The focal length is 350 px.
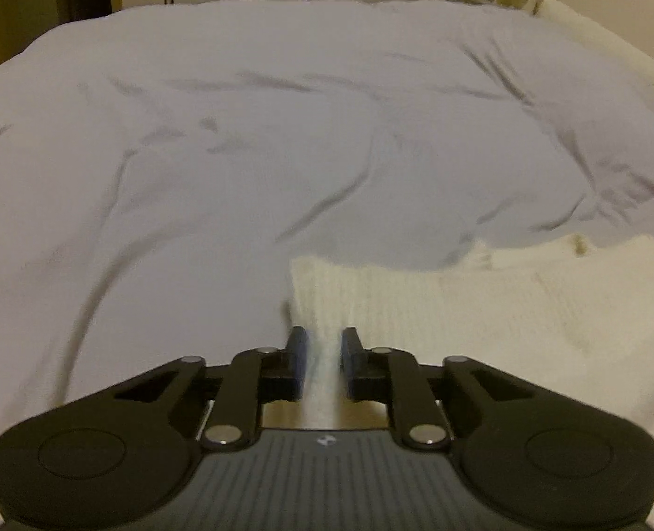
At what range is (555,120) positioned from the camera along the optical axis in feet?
1.533

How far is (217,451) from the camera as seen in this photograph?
0.058 meters

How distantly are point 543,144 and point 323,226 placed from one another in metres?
0.379

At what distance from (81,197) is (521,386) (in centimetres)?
33.0

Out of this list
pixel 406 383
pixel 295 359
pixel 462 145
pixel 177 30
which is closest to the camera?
pixel 406 383

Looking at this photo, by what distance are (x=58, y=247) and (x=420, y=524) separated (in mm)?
292

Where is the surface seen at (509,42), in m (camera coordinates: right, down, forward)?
(0.425, -0.513, 0.618)

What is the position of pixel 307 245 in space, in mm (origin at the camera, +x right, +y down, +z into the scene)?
(-14, -15, 258)

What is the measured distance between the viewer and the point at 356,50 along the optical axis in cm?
53.6

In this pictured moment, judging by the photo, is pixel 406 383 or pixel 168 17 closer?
pixel 406 383

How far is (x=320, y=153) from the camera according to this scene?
328 millimetres

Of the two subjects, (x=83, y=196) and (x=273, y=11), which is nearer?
(x=83, y=196)

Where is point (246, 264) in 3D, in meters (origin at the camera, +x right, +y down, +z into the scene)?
(-0.055, -0.001, 0.238)

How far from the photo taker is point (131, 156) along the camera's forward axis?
0.295 meters

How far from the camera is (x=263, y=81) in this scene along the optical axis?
41.5 centimetres

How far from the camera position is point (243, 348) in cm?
19.8

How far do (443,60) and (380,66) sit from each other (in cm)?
16.9

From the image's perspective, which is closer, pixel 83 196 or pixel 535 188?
pixel 83 196

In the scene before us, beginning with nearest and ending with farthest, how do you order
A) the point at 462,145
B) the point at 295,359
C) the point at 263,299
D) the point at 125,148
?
the point at 295,359
the point at 263,299
the point at 125,148
the point at 462,145

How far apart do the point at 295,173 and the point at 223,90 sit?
187 millimetres

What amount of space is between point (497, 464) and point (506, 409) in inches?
0.70

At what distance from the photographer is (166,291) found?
0.706 ft

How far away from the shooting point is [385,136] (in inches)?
14.44
